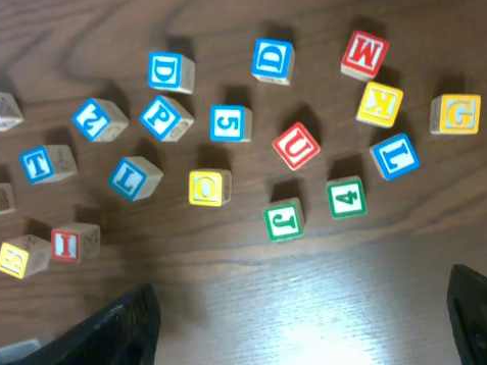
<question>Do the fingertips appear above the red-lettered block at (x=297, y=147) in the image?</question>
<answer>No.</answer>
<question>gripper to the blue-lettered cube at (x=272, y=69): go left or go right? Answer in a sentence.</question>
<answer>I'd say left.</answer>
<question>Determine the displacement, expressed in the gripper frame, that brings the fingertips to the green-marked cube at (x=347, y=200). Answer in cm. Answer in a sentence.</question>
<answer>The fingertips will meet the green-marked cube at (x=347, y=200) after a gripper-frame move of 4.5 cm to the right, 6.2 cm down and 17.8 cm forward.</answer>
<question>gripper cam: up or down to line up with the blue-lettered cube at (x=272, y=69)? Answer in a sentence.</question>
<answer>The answer is up.</answer>
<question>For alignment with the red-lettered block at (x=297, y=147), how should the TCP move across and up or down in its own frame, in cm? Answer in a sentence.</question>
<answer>The sideways and vertical offset from the gripper's axis to the red-lettered block at (x=297, y=147) is 0.3 cm to the right and 2.1 cm down.</answer>
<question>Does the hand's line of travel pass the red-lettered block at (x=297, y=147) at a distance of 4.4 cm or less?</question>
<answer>yes</answer>
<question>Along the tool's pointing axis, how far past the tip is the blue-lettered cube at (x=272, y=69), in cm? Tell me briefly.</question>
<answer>Looks like 22.0 cm.</answer>
